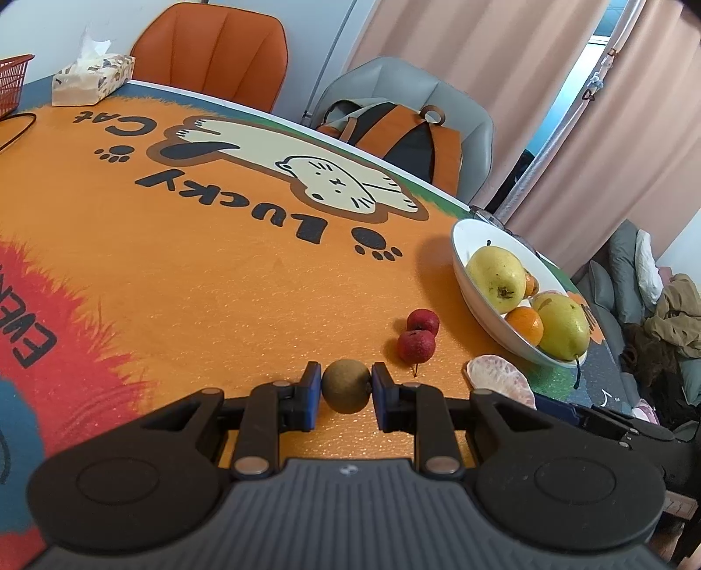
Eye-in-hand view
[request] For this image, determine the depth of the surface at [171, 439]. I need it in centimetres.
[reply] 6.2 cm.
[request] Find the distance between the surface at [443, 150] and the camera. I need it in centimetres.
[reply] Roughly 69.1 cm.
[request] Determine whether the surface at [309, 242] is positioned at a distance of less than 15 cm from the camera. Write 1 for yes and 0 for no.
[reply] 0
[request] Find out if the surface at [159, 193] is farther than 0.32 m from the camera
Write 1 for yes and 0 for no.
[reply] 0
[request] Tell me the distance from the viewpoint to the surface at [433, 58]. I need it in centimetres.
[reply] About 114.7 cm from the camera.
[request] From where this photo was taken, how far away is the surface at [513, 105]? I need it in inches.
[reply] 48.0 in.
